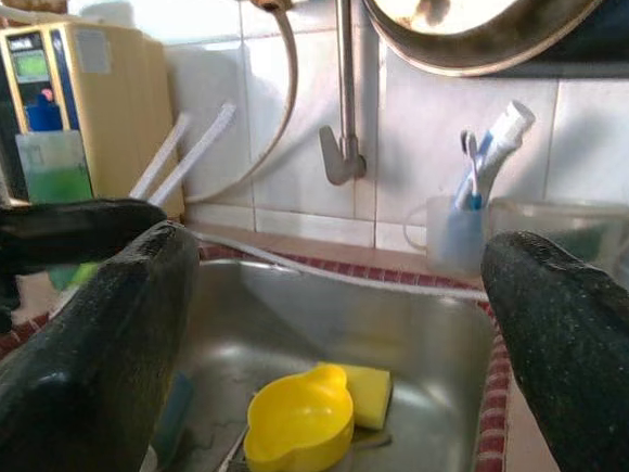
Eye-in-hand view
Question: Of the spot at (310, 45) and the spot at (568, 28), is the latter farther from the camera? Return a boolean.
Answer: False

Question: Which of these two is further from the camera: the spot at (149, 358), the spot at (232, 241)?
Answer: The spot at (232, 241)

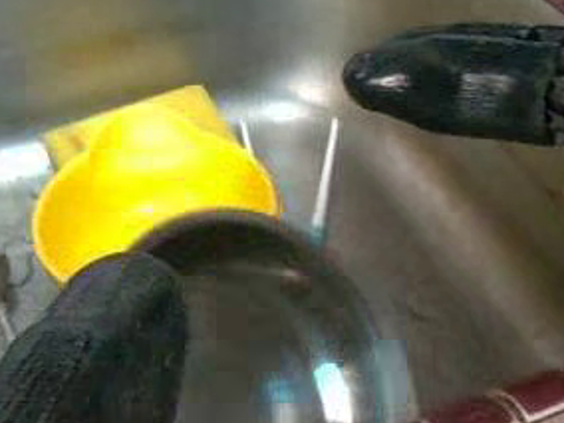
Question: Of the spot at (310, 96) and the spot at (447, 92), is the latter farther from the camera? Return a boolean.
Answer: False

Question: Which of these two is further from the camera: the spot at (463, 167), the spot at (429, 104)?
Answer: The spot at (463, 167)

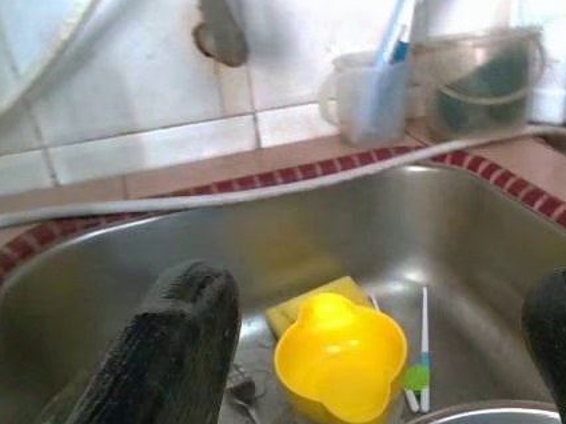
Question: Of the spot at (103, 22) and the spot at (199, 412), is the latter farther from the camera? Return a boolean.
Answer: False

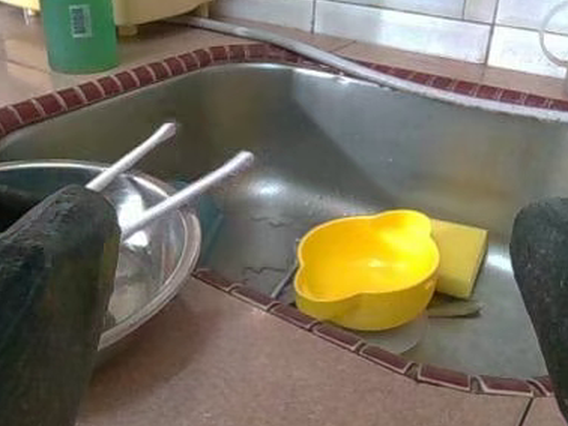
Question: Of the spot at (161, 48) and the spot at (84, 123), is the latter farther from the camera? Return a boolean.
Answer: False

